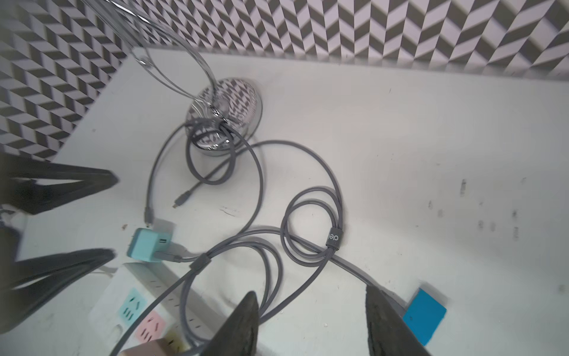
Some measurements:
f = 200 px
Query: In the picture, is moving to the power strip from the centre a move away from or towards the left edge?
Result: towards
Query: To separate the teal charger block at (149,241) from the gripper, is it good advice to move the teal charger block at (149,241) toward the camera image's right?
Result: no
